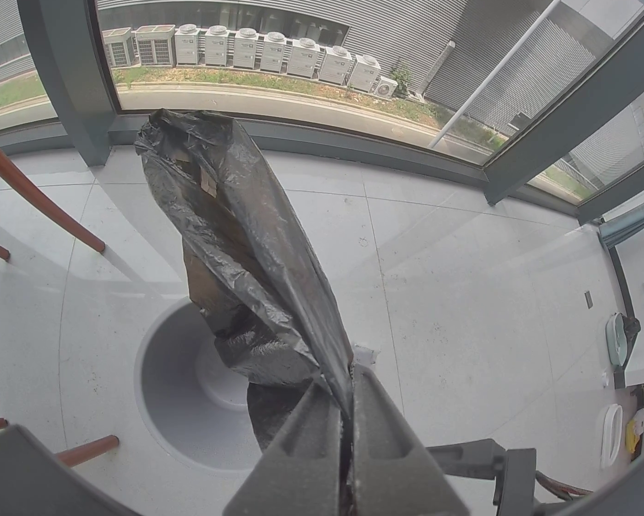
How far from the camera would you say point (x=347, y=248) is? 0.633 m
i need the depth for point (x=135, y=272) 0.460 m
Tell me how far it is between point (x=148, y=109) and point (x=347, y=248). 0.699 m
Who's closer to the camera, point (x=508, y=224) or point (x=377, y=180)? Point (x=377, y=180)
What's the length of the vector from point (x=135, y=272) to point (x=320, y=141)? 0.601 m
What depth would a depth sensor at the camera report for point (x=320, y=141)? 0.668 m
